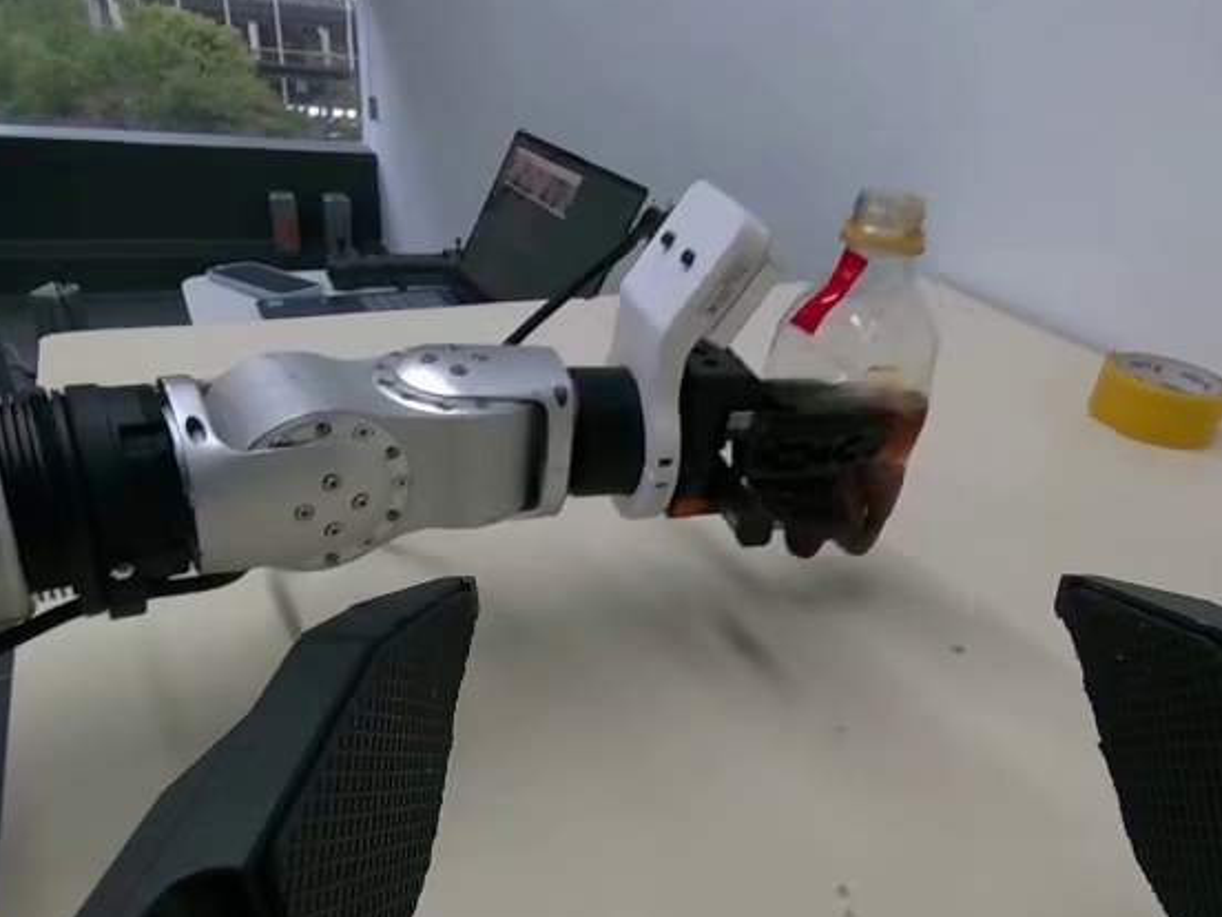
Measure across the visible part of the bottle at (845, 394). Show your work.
Real span ≈ 13.7 cm
Endpoints: (818, 549), (882, 192)
Apparent span = √((882 − 818)² + (549 − 192)²) = 363 px
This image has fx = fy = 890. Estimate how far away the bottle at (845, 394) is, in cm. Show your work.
Depth = focal length × real span / apparent span = 890 × 13.7 / 363 = 33.6 cm
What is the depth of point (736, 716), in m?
0.299
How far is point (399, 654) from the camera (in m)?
0.080
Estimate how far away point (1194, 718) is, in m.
0.078
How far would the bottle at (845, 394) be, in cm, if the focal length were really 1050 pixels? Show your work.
Depth = focal length × real span / apparent span = 1050 × 13.7 / 363 = 39.6 cm
